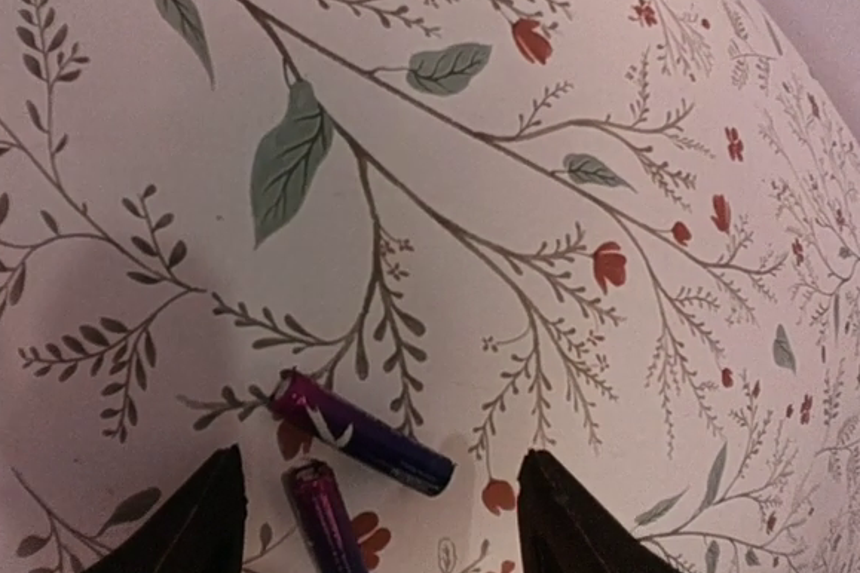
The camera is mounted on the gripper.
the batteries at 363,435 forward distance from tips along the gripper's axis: 0.7 centimeters
